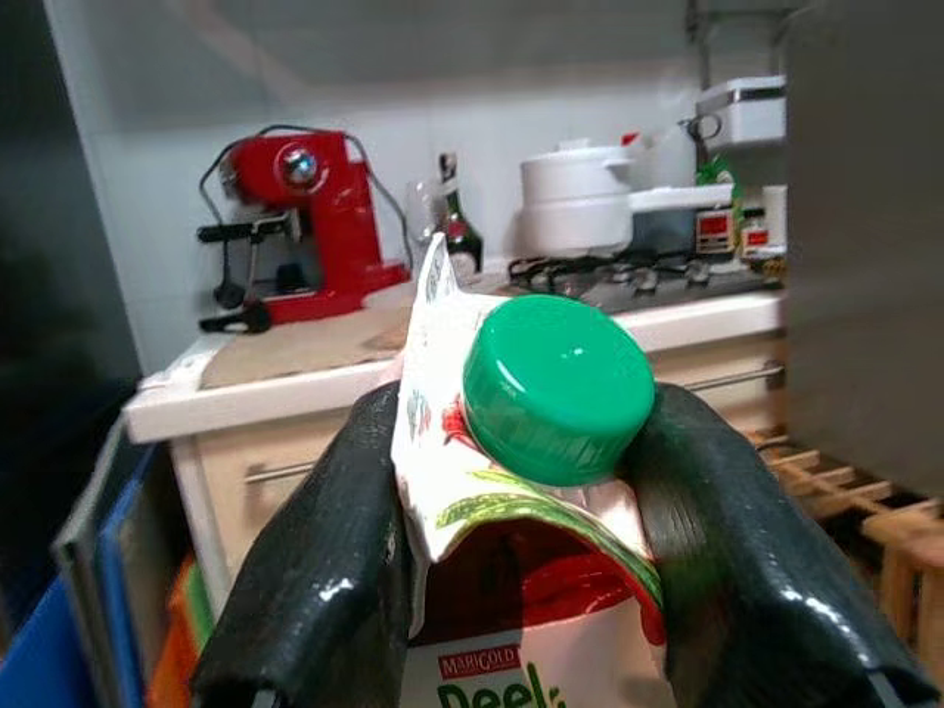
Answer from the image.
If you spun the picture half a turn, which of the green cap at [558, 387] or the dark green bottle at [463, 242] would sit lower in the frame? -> The dark green bottle
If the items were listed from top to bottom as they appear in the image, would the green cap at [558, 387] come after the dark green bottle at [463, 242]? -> Yes
